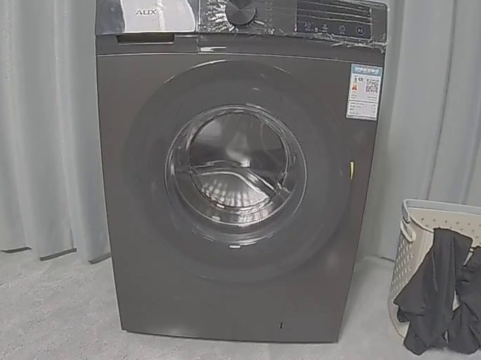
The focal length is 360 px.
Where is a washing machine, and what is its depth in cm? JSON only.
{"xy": [237, 100], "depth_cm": 71.0}
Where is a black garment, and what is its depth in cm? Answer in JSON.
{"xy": [428, 296], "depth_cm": 83.6}
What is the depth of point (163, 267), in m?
0.866
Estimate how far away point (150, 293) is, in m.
0.898
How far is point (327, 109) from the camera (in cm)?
70.9
